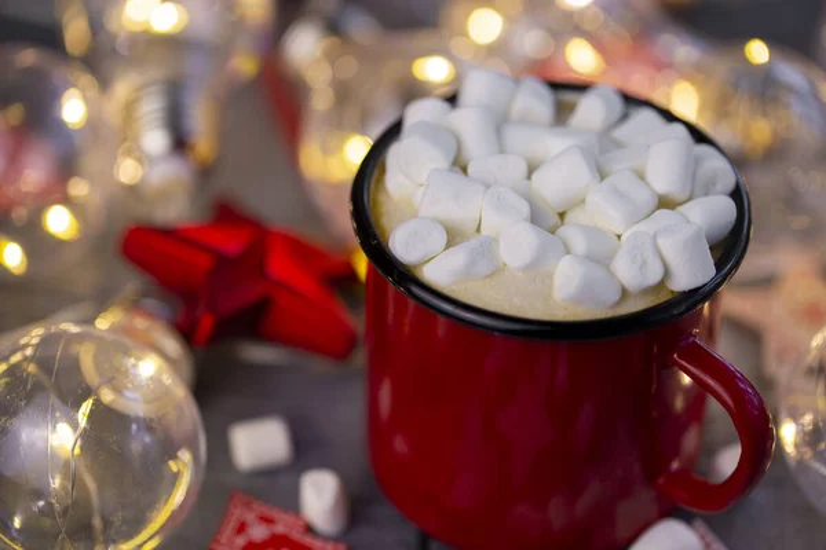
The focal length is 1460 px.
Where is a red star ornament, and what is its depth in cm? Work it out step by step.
Location: (248, 281)
Edge pixels: (124, 239), (353, 322)
Apparent size = √((353 - 124)² + (322 - 239)²) = 244 px
Physical size ≈ 6.8 cm
Depth = focal length · physical size / apparent size = 1460 · 6.8 / 244 = 40.7 cm
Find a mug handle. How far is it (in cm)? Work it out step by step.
Location: (744, 424)
Edge pixels: (720, 510), (722, 358)
Apparent size = √((722 - 720)² + (510 - 358)²) = 152 px
Physical size ≈ 3.3 cm
Depth = focal length · physical size / apparent size = 1460 · 3.3 / 152 = 31.7 cm
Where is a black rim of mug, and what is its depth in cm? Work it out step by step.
Location: (534, 325)
Edge pixels: (361, 248), (735, 270)
Apparent size = √((735 - 361)² + (270 - 248)²) = 375 px
Physical size ≈ 7.8 cm
Depth = focal length · physical size / apparent size = 1460 · 7.8 / 375 = 30.4 cm
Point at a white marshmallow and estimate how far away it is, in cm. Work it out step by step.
Location: (543, 140)
Edge pixels: (500, 139), (596, 140)
Apparent size = √((596 - 500)² + (140 - 139)²) = 96 px
Physical size ≈ 2.2 cm
Depth = focal length · physical size / apparent size = 1460 · 2.2 / 96 = 33.5 cm
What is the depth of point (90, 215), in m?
0.43
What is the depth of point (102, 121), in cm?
43.6
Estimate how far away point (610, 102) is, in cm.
34.7
